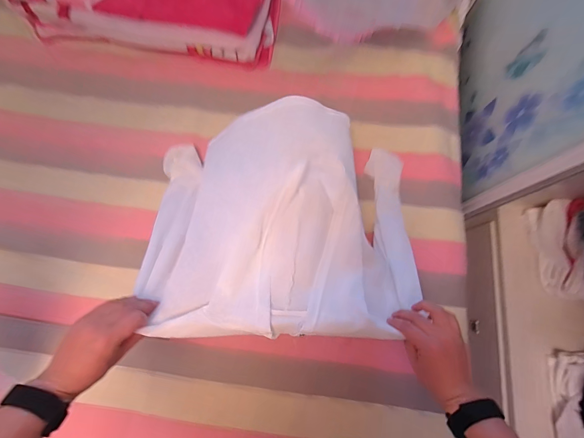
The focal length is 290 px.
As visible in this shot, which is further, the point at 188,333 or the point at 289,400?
the point at 289,400

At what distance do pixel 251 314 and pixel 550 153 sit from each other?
66.5 cm

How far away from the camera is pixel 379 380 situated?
61.9cm

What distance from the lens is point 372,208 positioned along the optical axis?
0.710 m

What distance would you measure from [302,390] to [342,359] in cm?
11.5

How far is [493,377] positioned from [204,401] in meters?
0.764

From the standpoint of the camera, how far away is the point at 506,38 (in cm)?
74.7

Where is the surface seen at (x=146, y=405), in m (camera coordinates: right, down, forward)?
(-0.310, 0.400, 0.606)

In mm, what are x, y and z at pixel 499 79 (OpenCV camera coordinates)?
(550, -370, 762)

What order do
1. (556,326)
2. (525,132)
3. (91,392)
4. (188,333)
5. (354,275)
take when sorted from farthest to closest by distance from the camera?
1. (556,326)
2. (525,132)
3. (91,392)
4. (354,275)
5. (188,333)

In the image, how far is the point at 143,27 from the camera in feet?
2.635

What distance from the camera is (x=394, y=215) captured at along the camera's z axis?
2.261 ft

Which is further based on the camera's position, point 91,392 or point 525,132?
point 525,132

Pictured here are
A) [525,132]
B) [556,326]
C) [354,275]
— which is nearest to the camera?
[354,275]

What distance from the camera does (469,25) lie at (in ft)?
3.087

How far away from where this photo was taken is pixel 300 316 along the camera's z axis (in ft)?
1.491

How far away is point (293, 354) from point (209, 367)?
195mm

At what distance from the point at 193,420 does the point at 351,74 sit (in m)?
0.961

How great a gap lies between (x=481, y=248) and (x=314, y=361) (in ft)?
2.003

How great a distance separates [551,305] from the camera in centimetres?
73.9

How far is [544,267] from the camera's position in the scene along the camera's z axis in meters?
0.765

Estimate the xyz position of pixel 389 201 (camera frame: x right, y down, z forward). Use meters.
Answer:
(0.243, -0.042, 0.712)

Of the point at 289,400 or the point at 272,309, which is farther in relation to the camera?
the point at 289,400
